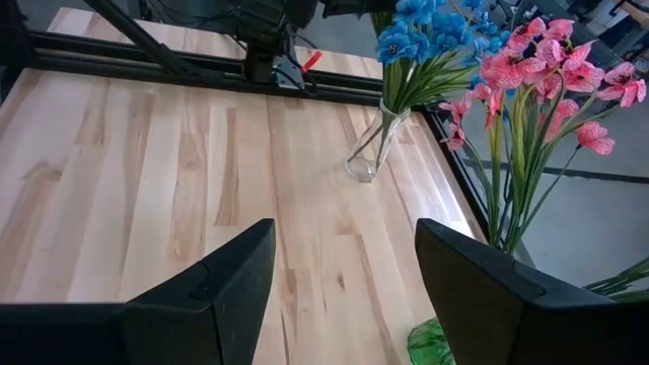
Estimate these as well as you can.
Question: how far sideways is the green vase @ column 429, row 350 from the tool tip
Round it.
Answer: right 0.11 metres

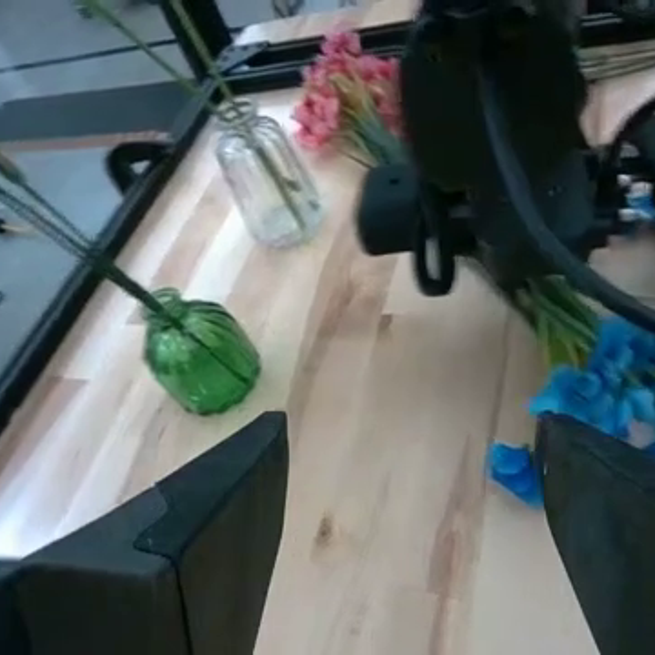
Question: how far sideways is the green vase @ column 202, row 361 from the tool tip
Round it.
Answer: left 0.11 metres

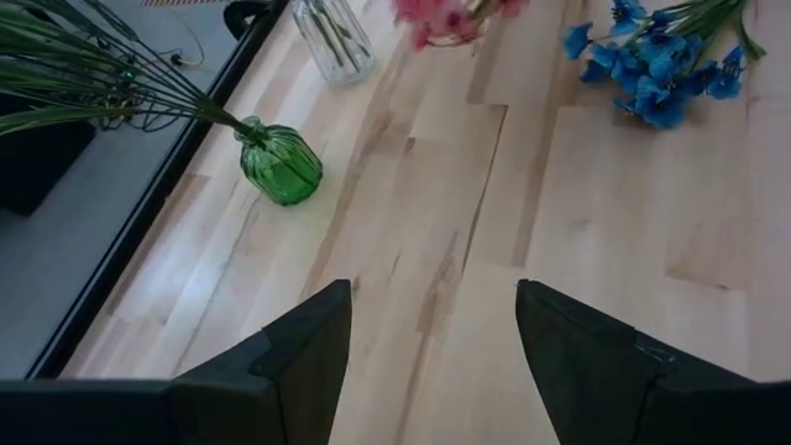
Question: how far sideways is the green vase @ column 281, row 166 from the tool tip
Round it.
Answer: left 0.12 metres

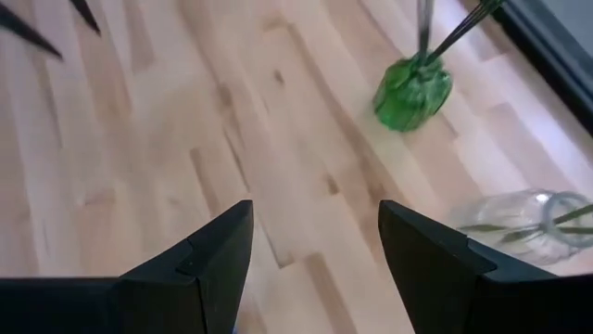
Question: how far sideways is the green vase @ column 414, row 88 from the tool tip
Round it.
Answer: right 0.10 metres

